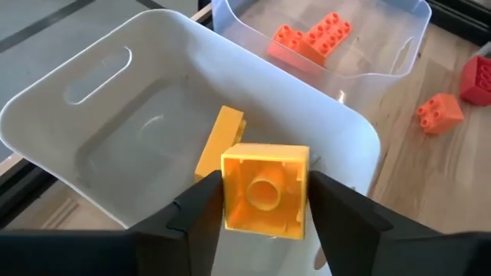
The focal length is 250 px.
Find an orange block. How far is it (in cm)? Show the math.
Position in the image: (440, 114)
Opposite edges: (431, 98), (447, 130)
Apparent size = √((447 - 431)² + (130 - 98)²) = 36 px
Physical size ≈ 3.8 cm
Distance = focal length × physical size / apparent size = 250 × 3.8 / 36 = 26.4 cm
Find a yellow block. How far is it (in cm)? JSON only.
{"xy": [265, 169], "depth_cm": 9.6}
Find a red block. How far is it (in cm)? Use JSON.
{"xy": [476, 71], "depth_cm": 30.8}
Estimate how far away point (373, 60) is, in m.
0.32
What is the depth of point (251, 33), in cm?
22.2
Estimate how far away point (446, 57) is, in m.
0.34
